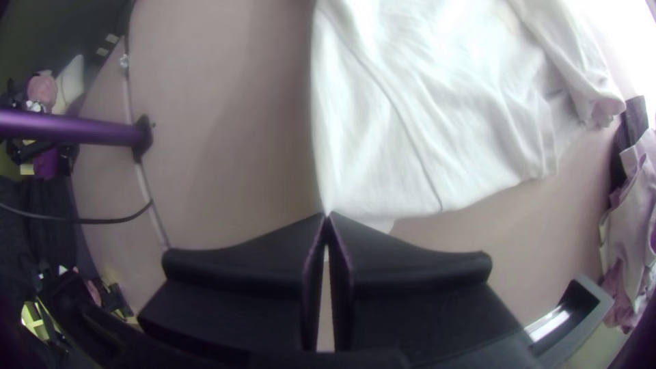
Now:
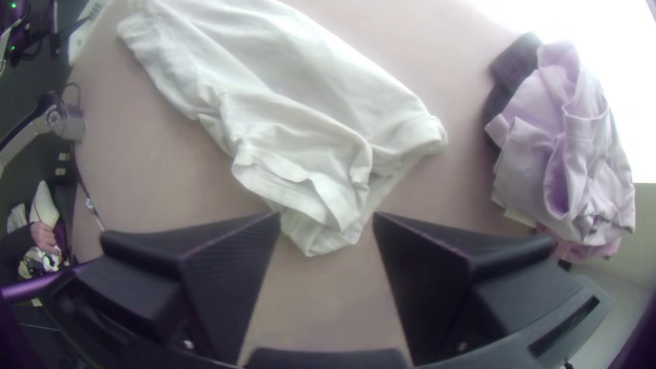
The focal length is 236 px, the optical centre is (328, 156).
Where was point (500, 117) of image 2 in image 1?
[632, 149]
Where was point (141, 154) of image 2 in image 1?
[237, 9]
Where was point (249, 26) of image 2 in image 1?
out of view
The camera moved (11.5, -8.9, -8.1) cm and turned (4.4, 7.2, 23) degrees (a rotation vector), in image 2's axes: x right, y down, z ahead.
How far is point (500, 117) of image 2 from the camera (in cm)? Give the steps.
In image 1: (632, 149)
Lens distortion: too large to triangulate
Estimated depth ≈ 19.6 cm
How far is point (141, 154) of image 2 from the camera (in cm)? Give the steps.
In image 1: (237, 9)
Lens distortion: too large to triangulate
Estimated depth ≈ 28.5 cm
